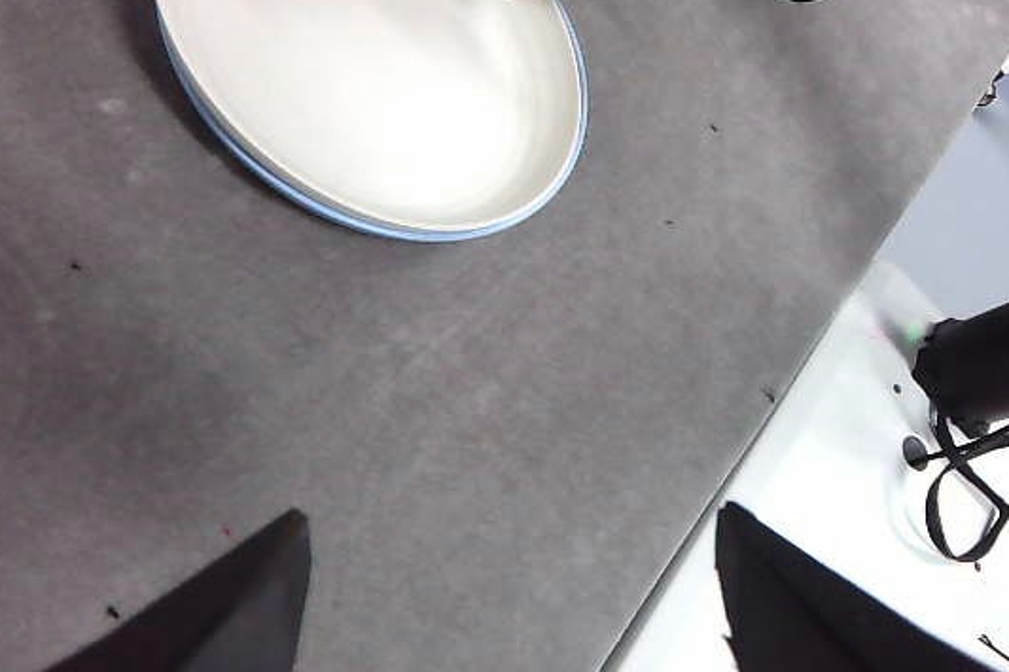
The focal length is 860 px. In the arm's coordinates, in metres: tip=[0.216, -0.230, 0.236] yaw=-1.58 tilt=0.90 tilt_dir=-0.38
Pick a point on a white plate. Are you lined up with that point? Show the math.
White plate: at (353, 44)
Where the gripper would land, going straight down: (264, 660)
Gap right in the image ~ 0.004 m
Gap up in the image ~ 0.266 m
Image right, in the arm's axes = (cos(yaw), sin(yaw)) = (cos(-1.58), sin(-1.58)) = (-0.009, -1.000)
Image up, in the arm's axes = (-sin(yaw), cos(yaw)) = (1.000, -0.009)
Move = gap right * image right + gap up * image up = 0.004 * (-0.009, -1.000) + 0.266 * (1.000, -0.009) = (0.266, -0.006) m
Target = tip + move = (0.216, -0.230) + (0.266, -0.006) = (0.482, -0.236) m
Distance to move = sqrt(0.266**2 + (-0.006)**2) = 0.266 m
Lined up (within 0.02 m)? 0.266 >= 0.02, so no
